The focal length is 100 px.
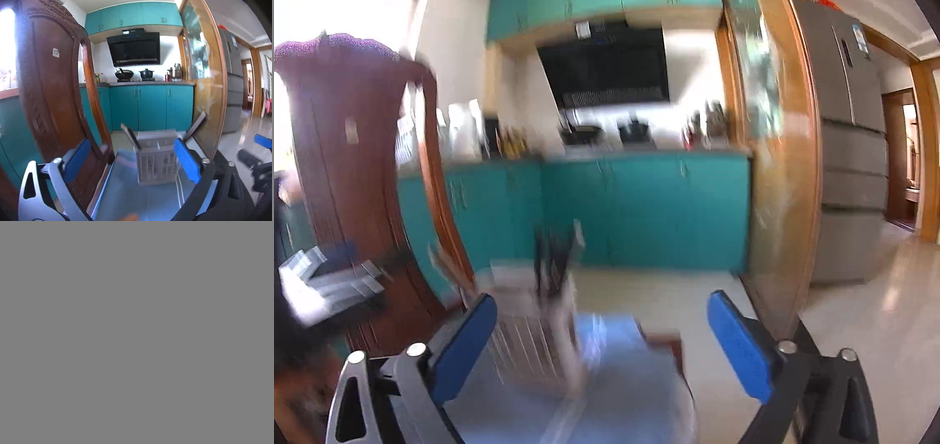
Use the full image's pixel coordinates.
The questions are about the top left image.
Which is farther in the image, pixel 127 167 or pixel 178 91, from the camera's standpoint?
pixel 178 91

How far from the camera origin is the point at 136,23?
1280 mm

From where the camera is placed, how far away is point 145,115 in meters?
1.517

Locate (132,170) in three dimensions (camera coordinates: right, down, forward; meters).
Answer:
(0.004, 0.230, 0.351)

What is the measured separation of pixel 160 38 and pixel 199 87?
1261 millimetres

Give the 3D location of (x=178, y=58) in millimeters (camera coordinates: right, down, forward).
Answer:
(891, -988, 1702)

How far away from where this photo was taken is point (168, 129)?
151.2 centimetres

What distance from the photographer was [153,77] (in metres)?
1.829

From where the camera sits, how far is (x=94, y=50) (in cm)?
187.0

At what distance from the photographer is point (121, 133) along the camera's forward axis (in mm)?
1617

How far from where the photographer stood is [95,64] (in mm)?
1949

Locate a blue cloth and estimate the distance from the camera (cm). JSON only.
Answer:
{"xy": [136, 195], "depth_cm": 23.8}

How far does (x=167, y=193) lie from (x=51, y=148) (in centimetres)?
32.7

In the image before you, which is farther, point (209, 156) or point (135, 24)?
point (135, 24)

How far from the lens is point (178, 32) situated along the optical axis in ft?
4.549

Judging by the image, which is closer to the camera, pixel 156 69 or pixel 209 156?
pixel 209 156

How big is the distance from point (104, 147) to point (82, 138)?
153 mm

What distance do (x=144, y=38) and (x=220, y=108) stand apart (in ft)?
4.809
